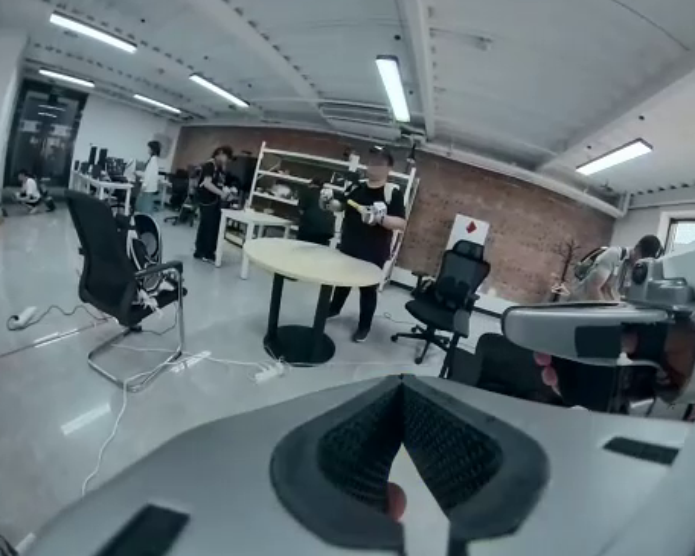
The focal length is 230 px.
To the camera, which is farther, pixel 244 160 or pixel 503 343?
pixel 244 160

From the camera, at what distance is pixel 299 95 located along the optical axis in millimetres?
3300

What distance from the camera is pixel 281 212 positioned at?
14.840 feet

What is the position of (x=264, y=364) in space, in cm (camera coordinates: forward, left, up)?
(150.5, 56.6, -57.8)

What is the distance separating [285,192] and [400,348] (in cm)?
344.0

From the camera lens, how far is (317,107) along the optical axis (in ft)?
10.959

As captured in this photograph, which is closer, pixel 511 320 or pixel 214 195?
pixel 511 320

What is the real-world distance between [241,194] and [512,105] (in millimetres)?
4943

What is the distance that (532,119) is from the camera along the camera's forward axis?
73.55 inches

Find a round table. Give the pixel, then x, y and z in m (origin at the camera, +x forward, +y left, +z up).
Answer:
[313, 265], at (1.426, 0.211, 0.074)

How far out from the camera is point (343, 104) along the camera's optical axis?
10.215 ft

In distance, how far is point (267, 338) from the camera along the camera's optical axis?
1819 millimetres

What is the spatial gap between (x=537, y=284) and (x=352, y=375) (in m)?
3.798

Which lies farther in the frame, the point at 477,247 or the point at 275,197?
the point at 275,197

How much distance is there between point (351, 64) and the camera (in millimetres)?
2197

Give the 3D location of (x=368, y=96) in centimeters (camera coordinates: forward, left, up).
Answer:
(288.4, -20.2, 272.1)

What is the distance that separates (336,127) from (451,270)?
356.0 cm

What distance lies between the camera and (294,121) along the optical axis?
4.319m

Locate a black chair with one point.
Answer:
(110,262)
